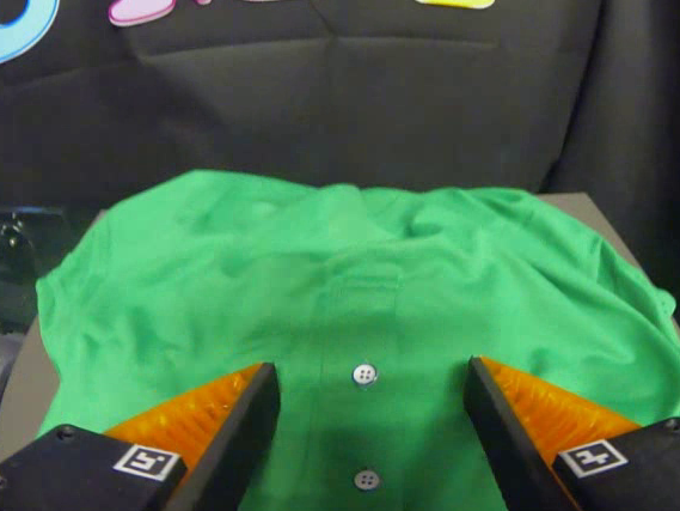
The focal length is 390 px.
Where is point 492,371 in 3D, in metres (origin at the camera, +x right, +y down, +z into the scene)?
(0.055, 0.051, 0.131)

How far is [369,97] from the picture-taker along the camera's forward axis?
629mm

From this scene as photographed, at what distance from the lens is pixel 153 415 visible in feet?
0.337

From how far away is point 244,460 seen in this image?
0.101m

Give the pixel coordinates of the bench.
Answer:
(23, 382)

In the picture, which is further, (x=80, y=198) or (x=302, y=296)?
(x=80, y=198)

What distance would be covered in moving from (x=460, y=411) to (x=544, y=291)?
0.079 m

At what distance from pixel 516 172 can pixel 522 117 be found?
0.154 metres

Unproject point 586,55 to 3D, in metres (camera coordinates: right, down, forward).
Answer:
(0.470, -0.428, 0.547)

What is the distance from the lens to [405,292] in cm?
17.6

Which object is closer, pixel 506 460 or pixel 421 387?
pixel 506 460

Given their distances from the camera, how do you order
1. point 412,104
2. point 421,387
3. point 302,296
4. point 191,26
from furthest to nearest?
point 412,104
point 191,26
point 302,296
point 421,387

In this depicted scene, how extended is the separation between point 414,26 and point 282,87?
254mm

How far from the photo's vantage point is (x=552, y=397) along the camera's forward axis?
0.106m

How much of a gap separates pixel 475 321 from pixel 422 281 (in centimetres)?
3.3

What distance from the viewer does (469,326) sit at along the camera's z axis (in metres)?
0.162

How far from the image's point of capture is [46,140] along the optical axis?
56.3 centimetres

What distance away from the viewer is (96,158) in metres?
0.618
